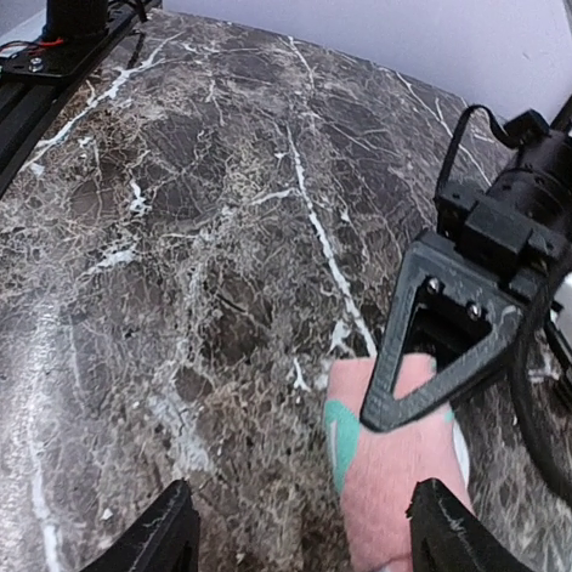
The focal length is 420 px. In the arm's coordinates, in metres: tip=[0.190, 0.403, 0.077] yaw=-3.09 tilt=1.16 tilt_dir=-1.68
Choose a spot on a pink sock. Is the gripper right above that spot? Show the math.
Pink sock: at (379, 468)
Spot straight below the gripper: (247, 531)
Gap right in the image ~ 0.042 m
Gap up in the image ~ 0.022 m
Image right, in the arm's axes = (cos(yaw), sin(yaw)) = (cos(-3.09), sin(-3.09)) = (-0.999, -0.052)
Image up, in the arm's axes = (-sin(yaw), cos(yaw)) = (0.052, -0.999)
Move = gap right * image right + gap up * image up = 0.042 * (-0.999, -0.052) + 0.022 * (0.052, -0.999) = (-0.041, -0.024) m
Target = tip + move = (0.190, 0.403) + (-0.041, -0.024) = (0.149, 0.379) m
Length of the move = sqrt((-0.041)**2 + (-0.024)**2) = 0.048 m
Lined up (within 0.02 m)? 0.048 >= 0.02, so no
